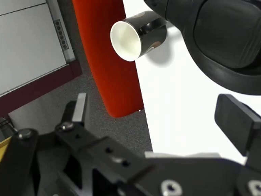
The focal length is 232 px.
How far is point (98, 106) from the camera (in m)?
2.374
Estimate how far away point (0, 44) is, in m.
1.856
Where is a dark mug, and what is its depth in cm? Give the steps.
Position in the image: (145, 32)
Edge pixels: (112, 46), (166, 25)
Span in pixels = sqrt((166 - 112)^2 + (46 - 25)^2) = 58 px
True span: about 12.5 cm
Depth = focal length * true span / span in pixels = 232 * 12.5 / 58 = 50.0 cm
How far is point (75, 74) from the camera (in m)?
2.355
